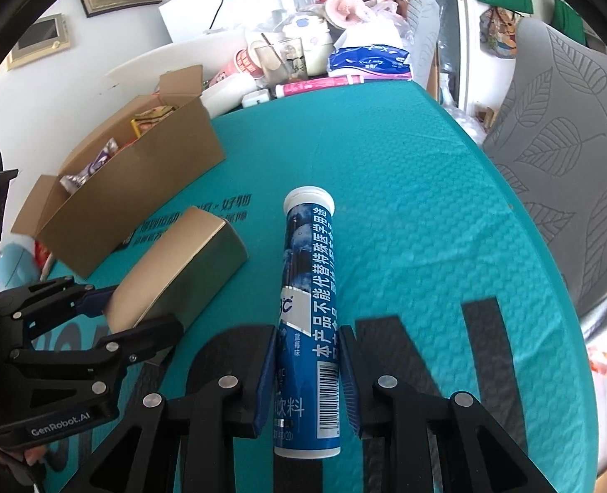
**The blue tube at (308, 298) or the point at (247, 399): which one is farther away from the camera?**
The farther one is the blue tube at (308, 298).

**Is the point at (322, 275) less than 7 centimeters away from where the picture was taken?**
nope

**Pick the farther one: the point at (500, 296) or the point at (230, 154).**
The point at (230, 154) is further.

**Work out whether the point at (215, 376) or the point at (483, 110) is the more distant one.**
The point at (483, 110) is further away.

**What's the distance to the point at (457, 295) from the camera position in centimetres? No need to be exact.**
It's roughly 12 centimeters from the lens.

**How far is the point at (230, 154) from the point at (483, 110) in centimetres? No need to be exact.**
Best guess: 208 centimeters.

